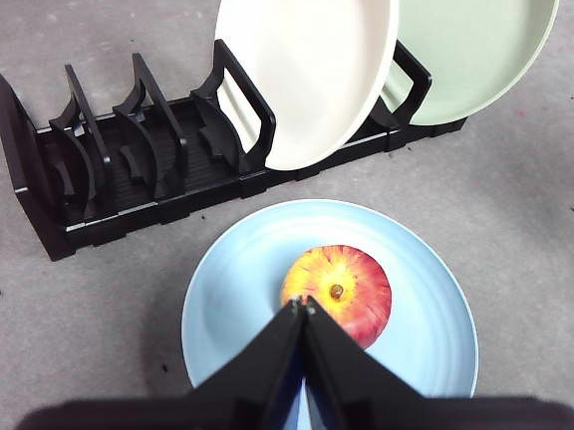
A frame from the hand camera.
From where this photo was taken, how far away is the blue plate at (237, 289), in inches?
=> Approx. 13.2 inches.
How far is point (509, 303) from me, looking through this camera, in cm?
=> Approx. 36.0 centimetres.
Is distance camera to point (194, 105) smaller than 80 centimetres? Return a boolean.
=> True
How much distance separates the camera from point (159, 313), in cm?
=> Approx. 32.0 centimetres.
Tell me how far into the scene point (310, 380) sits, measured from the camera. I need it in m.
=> Approx. 0.107 metres.
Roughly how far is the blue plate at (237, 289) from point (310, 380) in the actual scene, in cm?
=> Approx. 23.1 centimetres.
